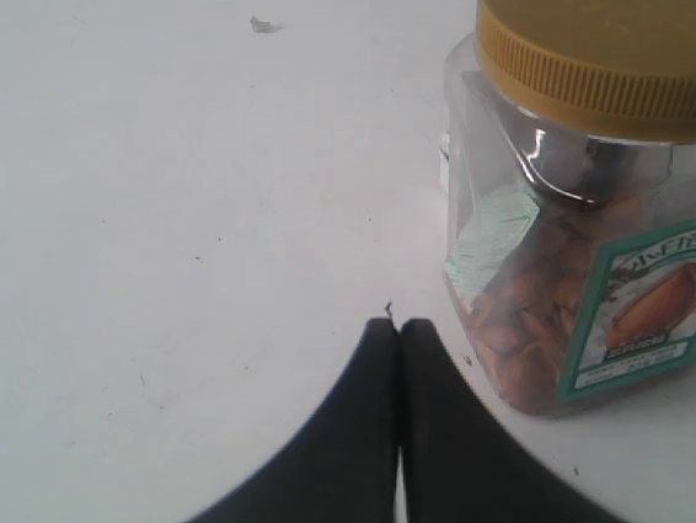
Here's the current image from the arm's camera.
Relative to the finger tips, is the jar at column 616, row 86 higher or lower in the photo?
Higher.
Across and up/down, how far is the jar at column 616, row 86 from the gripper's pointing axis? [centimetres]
4.9 centimetres right; 4.7 centimetres up.
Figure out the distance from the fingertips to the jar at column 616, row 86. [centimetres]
7.8 centimetres.
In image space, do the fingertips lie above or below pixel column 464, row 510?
Above.
